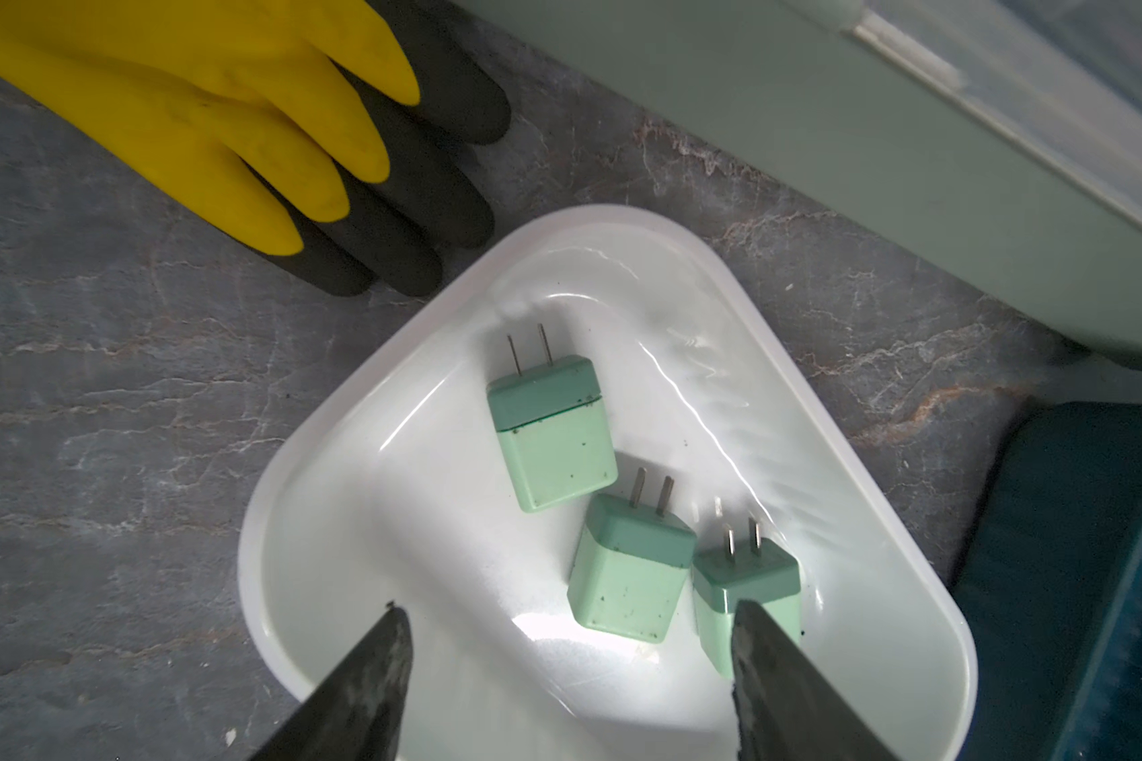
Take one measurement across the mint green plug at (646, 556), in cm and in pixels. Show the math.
Physical size ≈ 4.4 cm
Edges: (580, 538), (688, 568)
Size in pixels = √((688 − 580)² + (568 − 538)²) = 112 px
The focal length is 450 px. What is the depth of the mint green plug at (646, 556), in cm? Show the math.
Depth = focal length × physical size ÷ size in pixels = 450 × 4.4 ÷ 112 = 17.7 cm
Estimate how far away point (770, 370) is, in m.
0.139
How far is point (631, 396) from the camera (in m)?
0.195
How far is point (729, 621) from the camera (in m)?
0.187
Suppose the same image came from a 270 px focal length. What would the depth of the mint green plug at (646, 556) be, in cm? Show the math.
Depth = focal length × physical size ÷ size in pixels = 270 × 4.4 ÷ 112 = 10.6 cm
